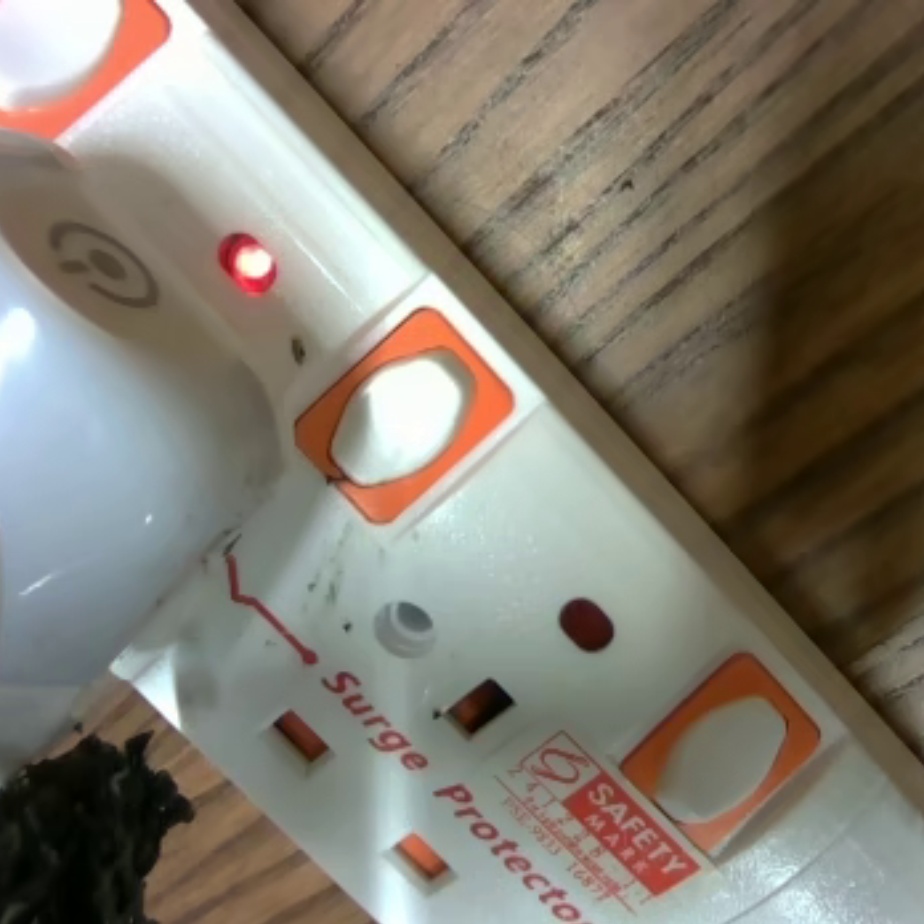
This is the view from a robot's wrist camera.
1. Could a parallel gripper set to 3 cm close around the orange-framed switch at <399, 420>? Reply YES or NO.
YES
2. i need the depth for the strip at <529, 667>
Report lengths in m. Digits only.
0.102
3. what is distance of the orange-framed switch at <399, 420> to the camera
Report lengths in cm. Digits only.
9.7
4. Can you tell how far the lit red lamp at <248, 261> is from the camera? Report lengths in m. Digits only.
0.095
